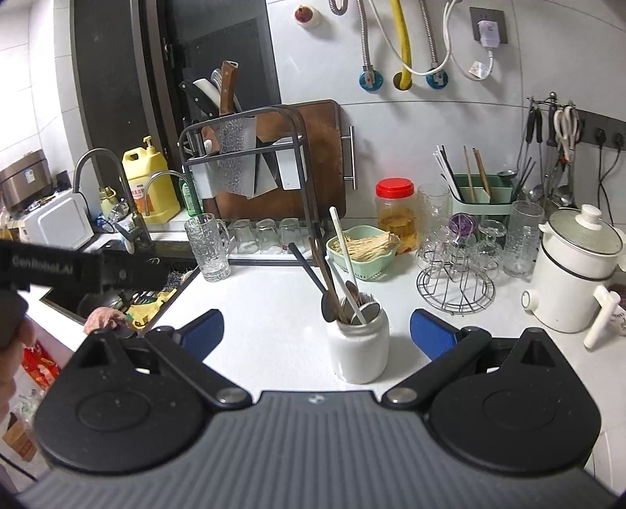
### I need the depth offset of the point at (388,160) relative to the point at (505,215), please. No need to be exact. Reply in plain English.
by 128 mm

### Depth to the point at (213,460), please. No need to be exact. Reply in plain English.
About 36 mm.

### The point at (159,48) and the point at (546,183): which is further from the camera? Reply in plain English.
The point at (159,48) is farther.

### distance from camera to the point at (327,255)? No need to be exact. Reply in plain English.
It's roughly 721 mm from the lens.

